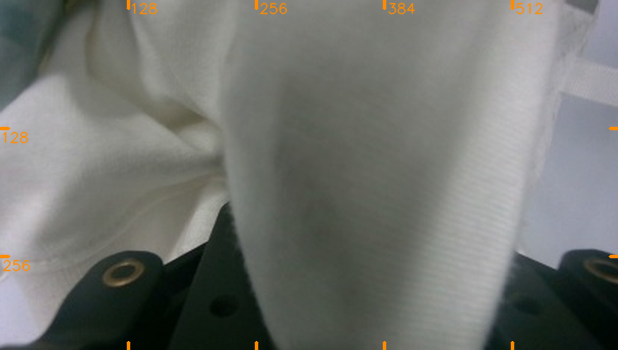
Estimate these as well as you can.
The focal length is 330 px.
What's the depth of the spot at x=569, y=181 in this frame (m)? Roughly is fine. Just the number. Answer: 0.15
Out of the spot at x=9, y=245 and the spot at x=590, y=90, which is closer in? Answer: spot at x=9, y=245
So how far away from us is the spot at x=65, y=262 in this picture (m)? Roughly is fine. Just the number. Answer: 0.10
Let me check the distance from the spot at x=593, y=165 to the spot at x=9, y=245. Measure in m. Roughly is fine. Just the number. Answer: 0.24
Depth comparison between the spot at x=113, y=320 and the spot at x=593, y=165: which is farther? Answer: spot at x=593, y=165
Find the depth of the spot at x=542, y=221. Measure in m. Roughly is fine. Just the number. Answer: 0.14
